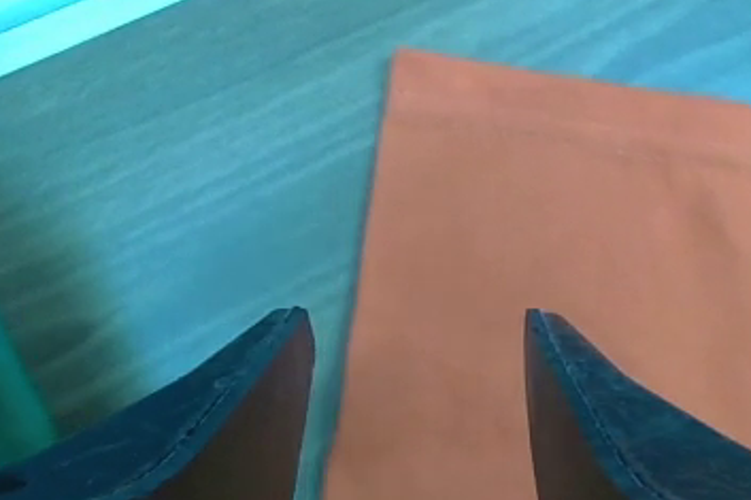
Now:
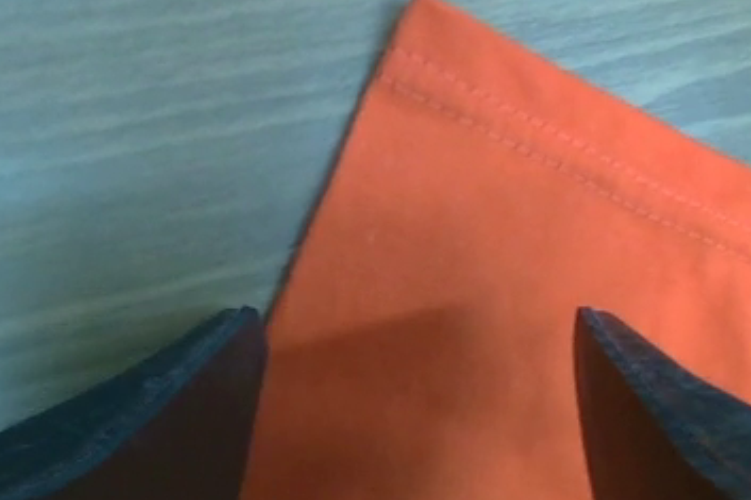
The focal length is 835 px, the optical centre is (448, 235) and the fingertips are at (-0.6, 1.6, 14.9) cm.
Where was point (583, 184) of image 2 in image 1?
[557, 144]
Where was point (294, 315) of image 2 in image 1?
[368, 288]
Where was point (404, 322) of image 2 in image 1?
[449, 272]
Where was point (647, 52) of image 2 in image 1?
[588, 34]
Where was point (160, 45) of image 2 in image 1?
[244, 135]
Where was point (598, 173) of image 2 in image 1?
[566, 134]
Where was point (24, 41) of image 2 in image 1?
[164, 156]
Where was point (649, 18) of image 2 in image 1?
[583, 9]
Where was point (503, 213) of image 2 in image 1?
[500, 181]
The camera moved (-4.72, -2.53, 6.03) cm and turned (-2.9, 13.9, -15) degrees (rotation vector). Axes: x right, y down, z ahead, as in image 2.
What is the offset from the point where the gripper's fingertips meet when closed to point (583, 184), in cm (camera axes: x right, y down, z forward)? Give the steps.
In image 1: (557, 144)
Lens distortion: small
Without the rotation = (557, 144) rotated by (2.9, -13.9, 15) degrees = (381, 107)
Shift in x = 381 - 583 = -202 px
Pixels from centre = 381 - 448 = -67 px
Depth = (focal length * move right - pixels from centre * move ahead) / shift = (835 * (-4.72) - (-67) * 6.03) / (-202) = (-3941.2 - (-404.01)) / (-202) = -3537.19 / (-202) = 17.5 cm
Right of the camera = (x - centre x) * depth / focal length = (583 - 448) * 17.5 / 835 = 2.8 cm
Down from the camera = (y - centre y) * depth / focal length = (184 - 235) * 17.5 / 835 = -1.1 cm
From the fingertips = (right, down, depth) - fingertips = (2.8, -1.1, 17.5) - (-0.6, 1.6, 14.9) = (3.4, -2.7, 2.6) cm
Between the fingers? no
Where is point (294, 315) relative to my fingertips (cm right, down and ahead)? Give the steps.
In image 1: (368, 288)
Lens distortion: small
Without the rotation = (368, 288) rotated by (2.9, -13.9, 15) degrees = (151, 197)
Shift in x = 151 - 294 = -143 px
Pixels from centre = 151 - 448 = -297 px
Depth = (focal length * move right - pixels from centre * move ahead) / shift = (835 * (-4.72) - (-297) * 6.03) / (-143) = (-3941.2 - (-1790.91)) / (-143) = -2150.29 / (-143) = 15.0 cm
Right of the camera = (x - centre x) * depth / focal length = (294 - 448) * 15.0 / 835 = -2.8 cm
Down from the camera = (y - centre y) * depth / focal length = (315 - 235) * 15.0 / 835 = 1.4 cm
From the fingertips = (right, down, depth) - fingertips = (-2.8, 1.4, 15.0) - (-0.6, 1.6, 14.9) = (-2.2, -0.2, 0.1) cm
Between the fingers? maybe
